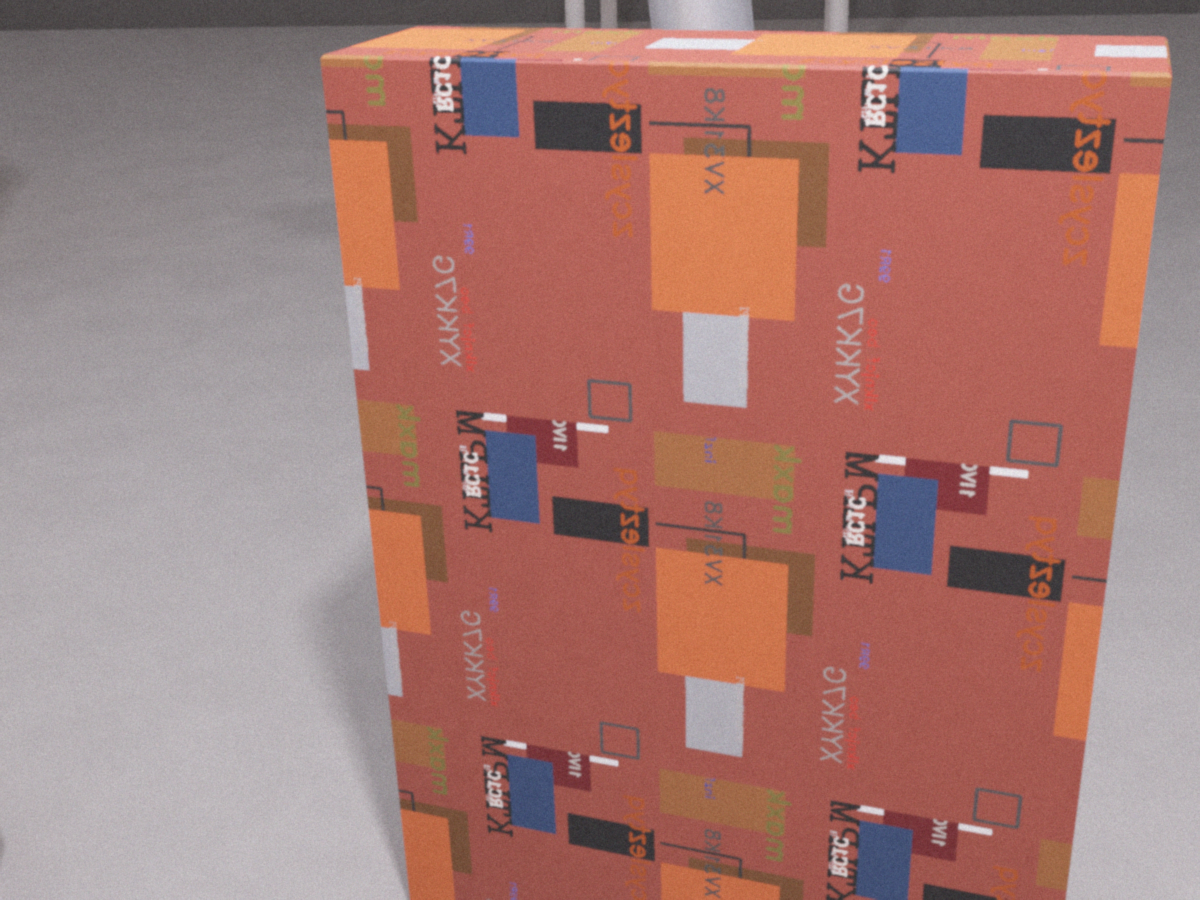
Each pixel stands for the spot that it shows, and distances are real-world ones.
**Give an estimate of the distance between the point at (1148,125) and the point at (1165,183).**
114 cm

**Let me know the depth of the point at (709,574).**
38 cm

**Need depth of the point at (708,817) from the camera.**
41 cm

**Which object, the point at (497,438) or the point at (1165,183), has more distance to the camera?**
the point at (1165,183)

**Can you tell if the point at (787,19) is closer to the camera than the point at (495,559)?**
nope

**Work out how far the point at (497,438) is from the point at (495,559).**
4 cm

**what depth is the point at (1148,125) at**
30 cm

